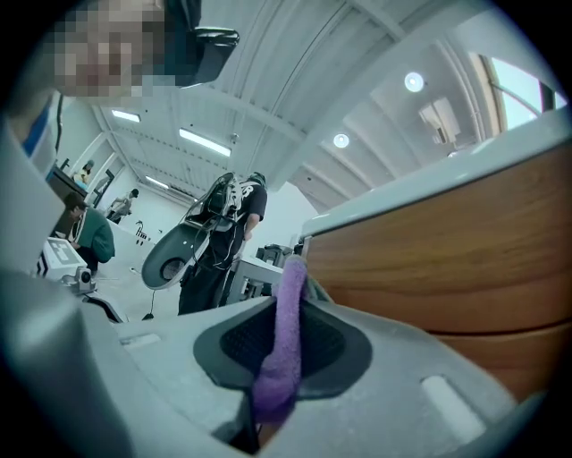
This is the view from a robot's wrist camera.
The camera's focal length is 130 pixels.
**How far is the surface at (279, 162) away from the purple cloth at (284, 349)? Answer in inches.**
Around 118.3 inches.

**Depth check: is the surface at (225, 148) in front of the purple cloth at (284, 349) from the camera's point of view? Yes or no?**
no

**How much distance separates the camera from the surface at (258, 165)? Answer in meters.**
Approximately 2.857 meters.

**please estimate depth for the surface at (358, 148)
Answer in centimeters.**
482.1 centimeters from the camera.

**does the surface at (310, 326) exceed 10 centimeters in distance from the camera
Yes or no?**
no

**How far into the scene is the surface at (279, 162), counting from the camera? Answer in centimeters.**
The depth is 266.2 centimeters.

